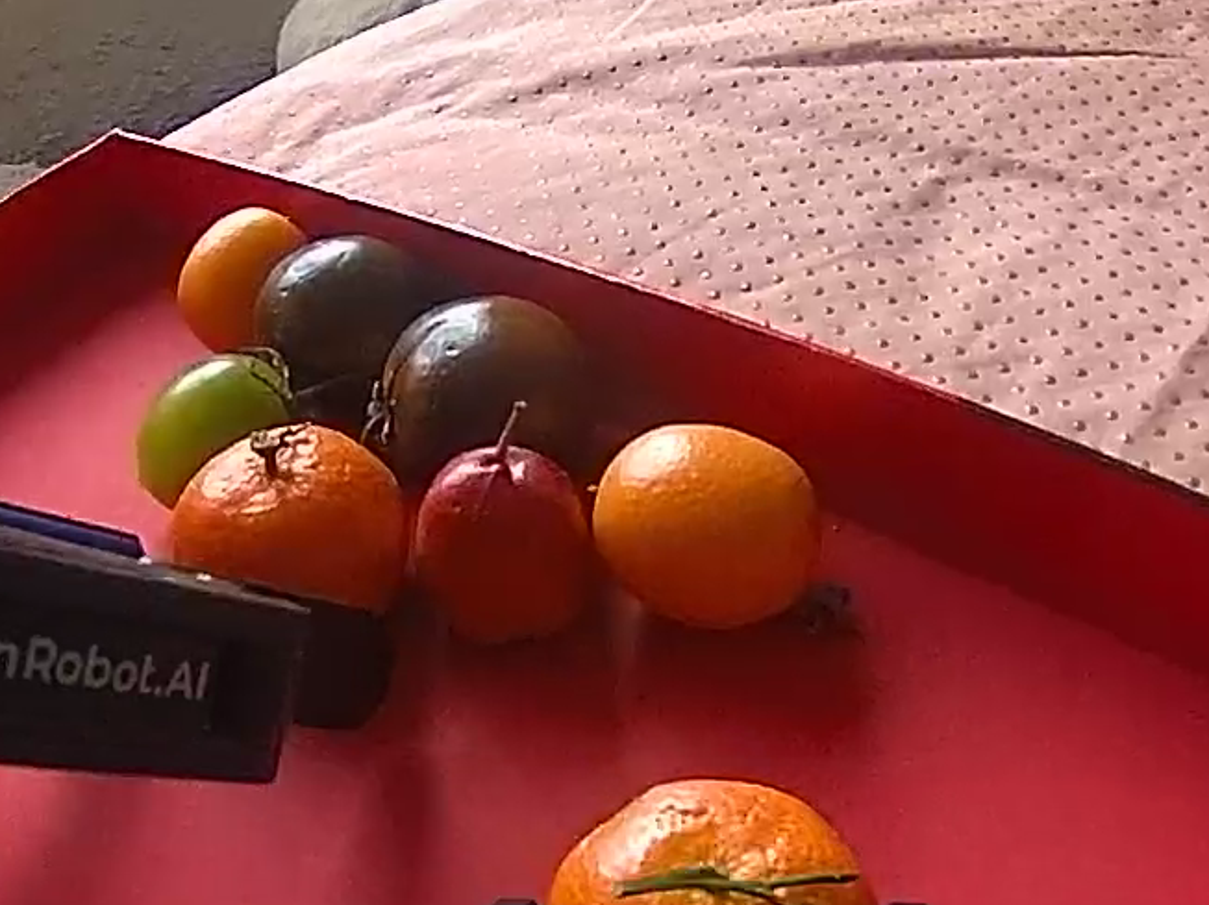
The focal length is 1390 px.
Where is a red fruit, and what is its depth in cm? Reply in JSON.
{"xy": [504, 533], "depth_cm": 21.8}
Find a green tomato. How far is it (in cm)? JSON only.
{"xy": [215, 400], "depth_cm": 24.1}
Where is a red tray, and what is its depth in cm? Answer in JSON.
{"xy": [1161, 750], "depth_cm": 20.7}
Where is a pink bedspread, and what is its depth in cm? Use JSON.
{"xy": [1202, 148], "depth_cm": 31.6}
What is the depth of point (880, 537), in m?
0.240
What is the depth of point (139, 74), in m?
0.904
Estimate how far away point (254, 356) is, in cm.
25.4
